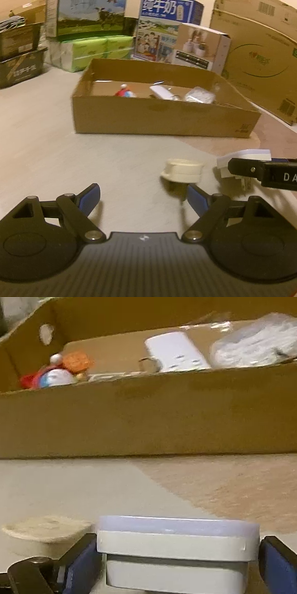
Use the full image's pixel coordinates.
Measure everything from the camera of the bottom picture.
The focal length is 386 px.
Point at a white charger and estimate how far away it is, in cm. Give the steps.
Pixel: (177, 352)
Opposite edges: (150, 358), (197, 348)
Apparent span = sqrt((197 - 150)**2 + (358 - 348)**2) = 48 px
Actual span ~ 4.2 cm
Distance = focal length * actual span / apparent span = 386 * 4.2 / 48 = 33.8 cm
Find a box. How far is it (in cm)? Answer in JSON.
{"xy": [182, 419], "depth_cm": 23.3}
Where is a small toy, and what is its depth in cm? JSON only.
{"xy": [56, 375], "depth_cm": 29.0}
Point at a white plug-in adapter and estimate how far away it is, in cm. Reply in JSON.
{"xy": [177, 555], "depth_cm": 11.9}
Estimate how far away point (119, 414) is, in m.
0.24
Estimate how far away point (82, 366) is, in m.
0.32
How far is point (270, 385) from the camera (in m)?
0.21
